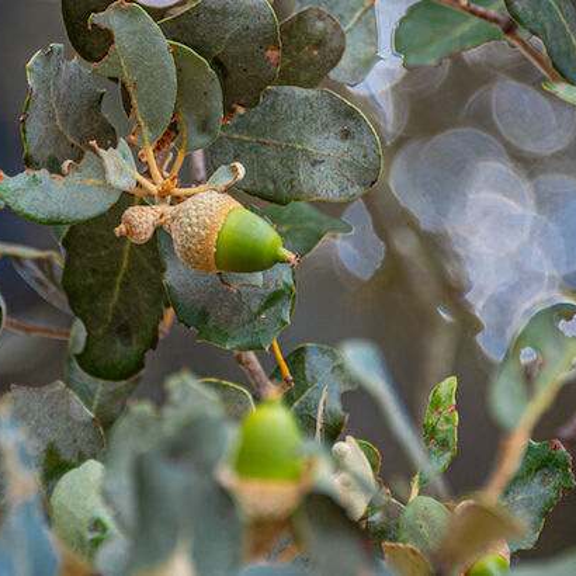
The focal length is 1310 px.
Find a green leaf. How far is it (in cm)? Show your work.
Location: (113, 294)
Edges: (103, 214), (124, 378)
Span in the image = √((124 − 103)² + (378 − 214)²) = 165 px
Real span ≈ 3.3 cm
Distance from the camera = focal length × real span ÷ span in the image = 1310 × 3.3 ÷ 165 = 26.2 cm
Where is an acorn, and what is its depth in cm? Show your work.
Location: (224, 236)
Edges: (165, 217), (295, 259)
Span in the image = √((295 − 165)² + (259 − 217)²) = 137 px
Real span ≈ 2.3 cm
Distance from the camera = focal length × real span ÷ span in the image = 1310 × 2.3 ÷ 137 = 22.0 cm
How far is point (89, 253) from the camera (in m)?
0.253
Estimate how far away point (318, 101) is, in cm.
23.8
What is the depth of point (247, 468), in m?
0.160
